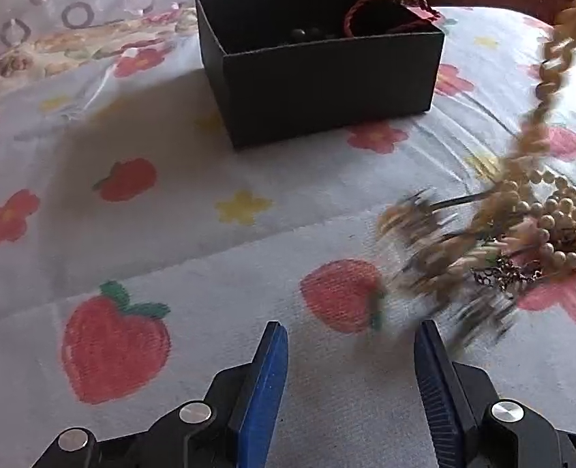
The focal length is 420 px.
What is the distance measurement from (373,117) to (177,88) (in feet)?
0.475

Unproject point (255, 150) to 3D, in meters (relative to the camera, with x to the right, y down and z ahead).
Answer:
(-0.018, -0.046, 0.229)

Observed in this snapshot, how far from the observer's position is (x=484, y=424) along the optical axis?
0.070m

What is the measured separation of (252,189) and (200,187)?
0.091 feet

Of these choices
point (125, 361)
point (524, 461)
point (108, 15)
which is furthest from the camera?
point (108, 15)

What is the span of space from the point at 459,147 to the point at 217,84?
14.7 cm

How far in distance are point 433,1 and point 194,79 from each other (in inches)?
72.31

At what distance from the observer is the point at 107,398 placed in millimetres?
138

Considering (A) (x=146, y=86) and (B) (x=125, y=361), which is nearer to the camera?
(B) (x=125, y=361)

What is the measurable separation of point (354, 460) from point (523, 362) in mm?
74

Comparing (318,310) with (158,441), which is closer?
(158,441)

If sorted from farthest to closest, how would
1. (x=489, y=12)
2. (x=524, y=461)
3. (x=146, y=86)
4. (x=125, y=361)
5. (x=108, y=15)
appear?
(x=108, y=15) > (x=489, y=12) > (x=146, y=86) > (x=125, y=361) > (x=524, y=461)

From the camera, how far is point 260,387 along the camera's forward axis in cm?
9.1

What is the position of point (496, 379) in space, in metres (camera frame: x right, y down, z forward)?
(0.074, 0.054, 0.133)

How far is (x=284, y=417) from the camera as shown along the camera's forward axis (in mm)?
132

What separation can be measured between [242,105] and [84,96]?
172 millimetres

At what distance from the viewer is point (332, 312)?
0.521 feet

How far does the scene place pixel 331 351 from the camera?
148mm

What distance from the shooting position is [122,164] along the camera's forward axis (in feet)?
0.750

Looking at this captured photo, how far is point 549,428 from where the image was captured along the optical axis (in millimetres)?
62

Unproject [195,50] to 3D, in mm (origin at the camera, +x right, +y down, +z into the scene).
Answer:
(-84, -156, 333)

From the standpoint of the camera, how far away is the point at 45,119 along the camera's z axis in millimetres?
276
